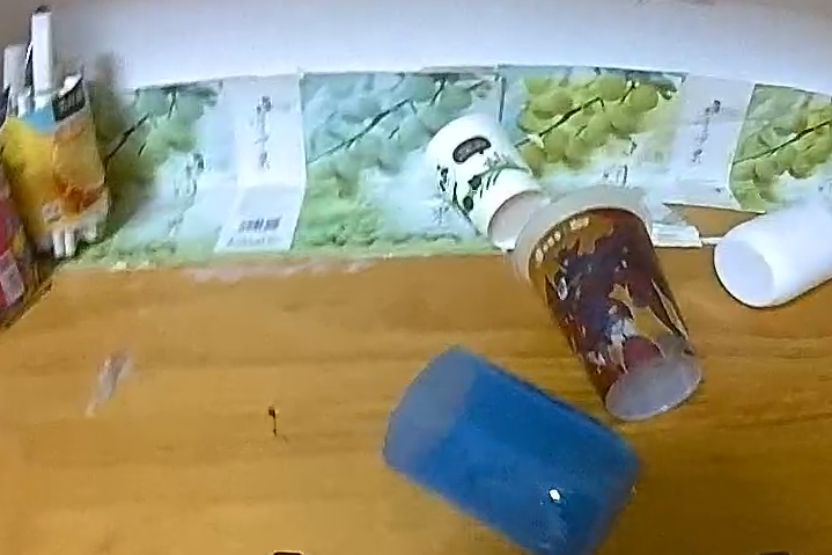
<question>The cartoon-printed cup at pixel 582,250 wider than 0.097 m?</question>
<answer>nope</answer>
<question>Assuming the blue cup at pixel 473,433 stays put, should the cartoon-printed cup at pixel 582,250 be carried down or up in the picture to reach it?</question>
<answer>down</answer>
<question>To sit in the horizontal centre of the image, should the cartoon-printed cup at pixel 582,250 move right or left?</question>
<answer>left</answer>
